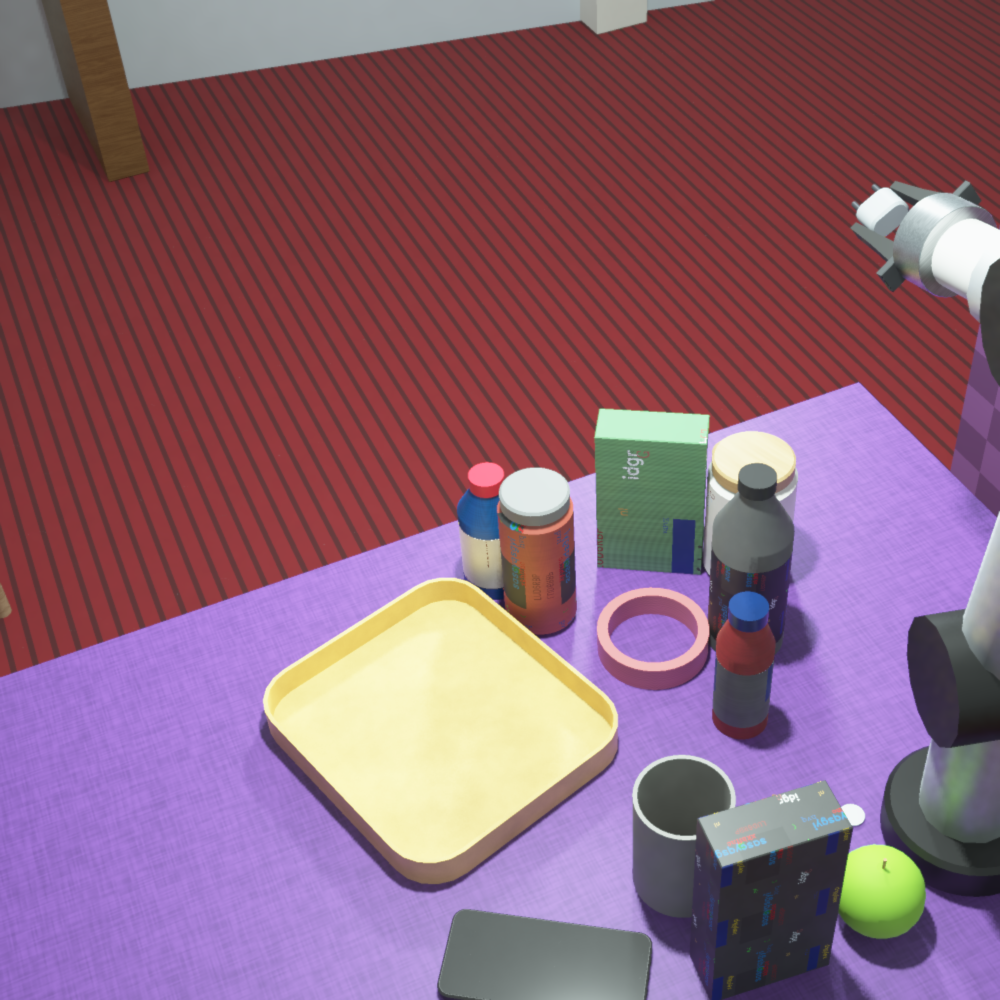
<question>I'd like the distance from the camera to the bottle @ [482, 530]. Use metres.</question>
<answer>Around 1.26 metres</answer>
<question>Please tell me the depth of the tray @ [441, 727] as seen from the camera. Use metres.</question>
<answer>Around 1.21 metres</answer>
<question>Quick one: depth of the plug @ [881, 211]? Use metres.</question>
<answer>Around 1.08 metres</answer>
